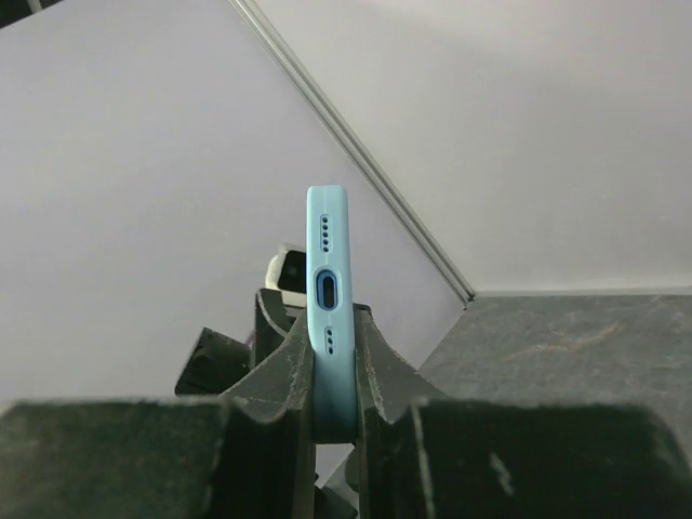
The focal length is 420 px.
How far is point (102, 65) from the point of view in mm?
736

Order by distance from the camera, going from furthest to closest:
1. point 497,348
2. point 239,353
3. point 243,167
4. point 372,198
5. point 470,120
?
point 372,198
point 243,167
point 497,348
point 470,120
point 239,353

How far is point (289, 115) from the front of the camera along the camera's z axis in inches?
34.23

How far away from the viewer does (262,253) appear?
2.699 feet

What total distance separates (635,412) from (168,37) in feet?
3.072

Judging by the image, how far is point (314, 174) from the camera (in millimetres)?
881

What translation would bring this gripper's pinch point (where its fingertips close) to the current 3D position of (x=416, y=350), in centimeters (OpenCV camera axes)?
(16.5, 18.2, 79.5)

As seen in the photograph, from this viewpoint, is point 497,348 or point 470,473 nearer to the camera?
point 470,473

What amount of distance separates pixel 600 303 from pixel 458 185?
1.005 ft

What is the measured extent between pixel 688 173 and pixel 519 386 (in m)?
0.349

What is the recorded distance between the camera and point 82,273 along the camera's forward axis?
2.291ft

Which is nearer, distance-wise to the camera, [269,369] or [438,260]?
[269,369]

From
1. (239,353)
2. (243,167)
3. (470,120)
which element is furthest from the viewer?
(243,167)

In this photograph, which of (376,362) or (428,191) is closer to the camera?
(376,362)

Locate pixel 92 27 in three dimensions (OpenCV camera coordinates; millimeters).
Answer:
(-443, -410, 735)

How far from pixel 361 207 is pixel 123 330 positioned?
51.7 centimetres

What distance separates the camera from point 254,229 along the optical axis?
821 mm

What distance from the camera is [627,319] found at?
1.923 ft

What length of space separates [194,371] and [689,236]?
0.617 meters

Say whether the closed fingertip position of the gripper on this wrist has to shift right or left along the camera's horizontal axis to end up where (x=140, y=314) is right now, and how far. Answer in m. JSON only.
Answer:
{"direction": "left", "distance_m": 0.352}

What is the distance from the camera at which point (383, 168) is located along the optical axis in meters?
0.910

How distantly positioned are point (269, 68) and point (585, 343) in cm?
76.0

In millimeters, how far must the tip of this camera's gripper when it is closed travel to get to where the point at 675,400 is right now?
487

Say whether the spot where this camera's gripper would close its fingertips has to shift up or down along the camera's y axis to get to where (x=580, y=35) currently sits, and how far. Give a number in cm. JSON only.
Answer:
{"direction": "up", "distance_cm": 27.7}

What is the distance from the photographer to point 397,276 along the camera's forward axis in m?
0.940

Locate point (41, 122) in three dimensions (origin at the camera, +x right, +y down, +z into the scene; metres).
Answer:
(-0.502, -0.228, 0.693)

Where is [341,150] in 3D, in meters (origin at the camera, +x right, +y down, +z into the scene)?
(-0.006, -0.236, 0.909)
